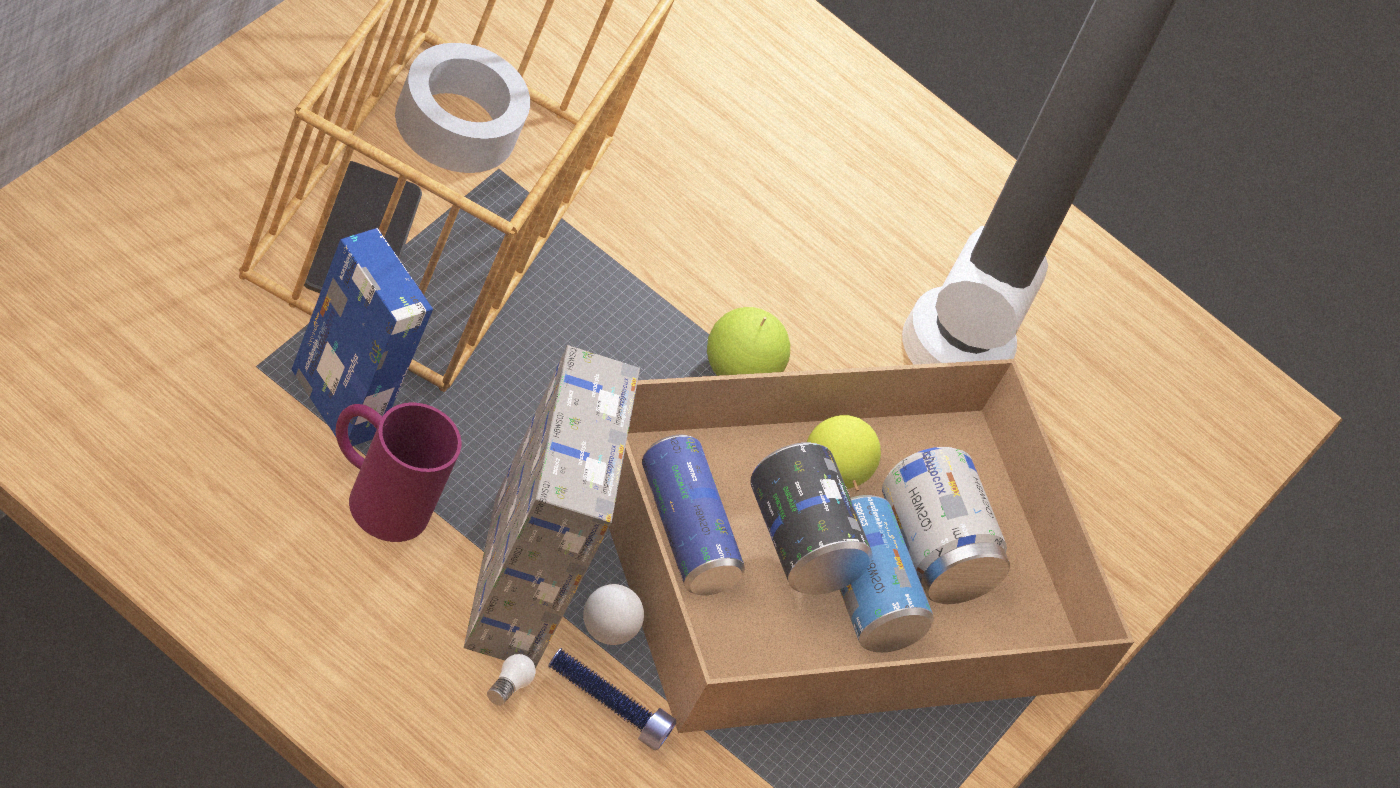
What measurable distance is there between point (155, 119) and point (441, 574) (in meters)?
0.510

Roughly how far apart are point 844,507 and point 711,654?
0.539ft

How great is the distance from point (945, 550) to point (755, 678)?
0.243m

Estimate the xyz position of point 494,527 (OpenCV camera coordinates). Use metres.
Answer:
(-0.169, 0.110, 2.857)

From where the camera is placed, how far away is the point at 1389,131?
4563 mm

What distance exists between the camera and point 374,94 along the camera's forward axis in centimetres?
312.9

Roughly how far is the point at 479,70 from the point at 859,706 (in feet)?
2.290

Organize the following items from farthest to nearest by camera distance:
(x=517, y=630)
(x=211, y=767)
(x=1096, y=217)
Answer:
(x=1096, y=217) → (x=211, y=767) → (x=517, y=630)

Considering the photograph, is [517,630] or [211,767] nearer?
[517,630]

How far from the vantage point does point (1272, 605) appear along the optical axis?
3990 millimetres

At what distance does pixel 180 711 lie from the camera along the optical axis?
344.0cm

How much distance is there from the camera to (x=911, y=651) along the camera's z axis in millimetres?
2954

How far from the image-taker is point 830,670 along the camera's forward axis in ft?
9.256

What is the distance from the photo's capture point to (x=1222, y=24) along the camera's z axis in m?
4.586

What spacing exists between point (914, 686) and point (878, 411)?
308 millimetres

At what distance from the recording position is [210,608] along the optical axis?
275.8 centimetres

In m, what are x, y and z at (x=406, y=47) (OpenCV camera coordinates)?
(-0.265, -0.313, 3.148)

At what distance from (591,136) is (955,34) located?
142.8cm

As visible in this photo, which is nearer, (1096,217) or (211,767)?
(211,767)

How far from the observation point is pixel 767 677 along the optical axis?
279.6 cm

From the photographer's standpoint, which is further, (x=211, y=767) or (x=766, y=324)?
(x=211, y=767)

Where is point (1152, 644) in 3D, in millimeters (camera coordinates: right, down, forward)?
(507, 280, 3896)

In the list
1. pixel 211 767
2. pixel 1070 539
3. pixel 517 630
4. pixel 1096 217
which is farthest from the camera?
pixel 1096 217
